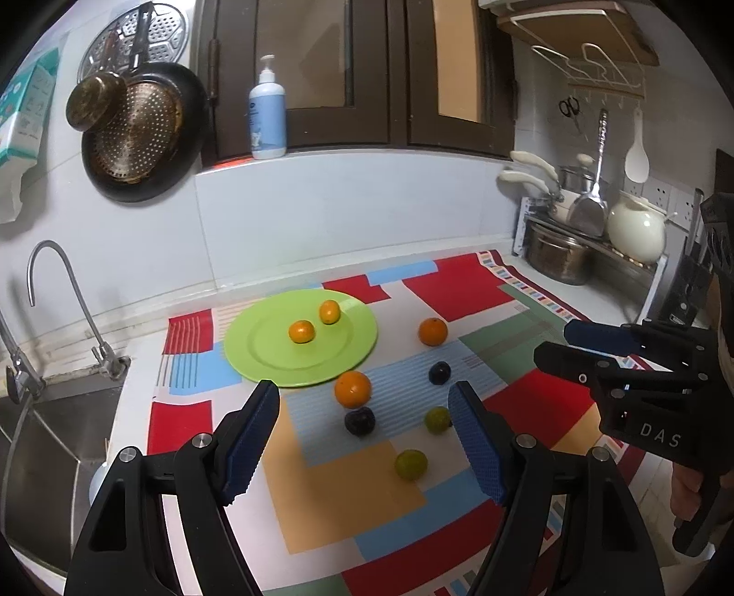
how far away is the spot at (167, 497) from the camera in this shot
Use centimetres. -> Depth: 17.7 cm.
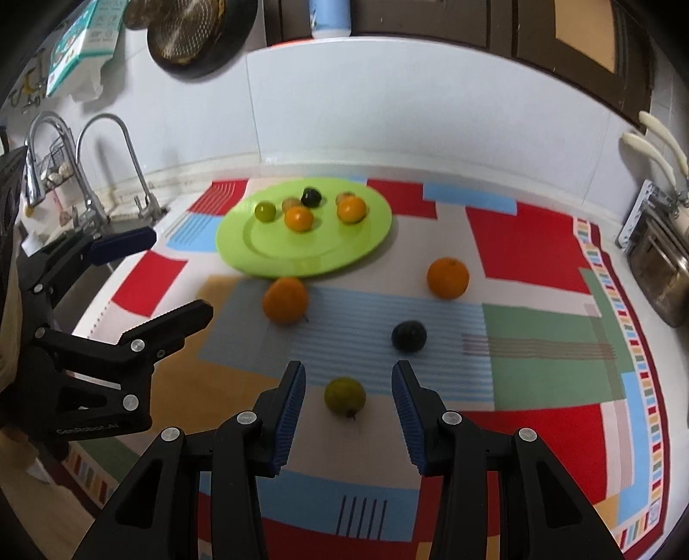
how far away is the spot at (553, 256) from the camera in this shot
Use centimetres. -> Depth: 28.7 cm.
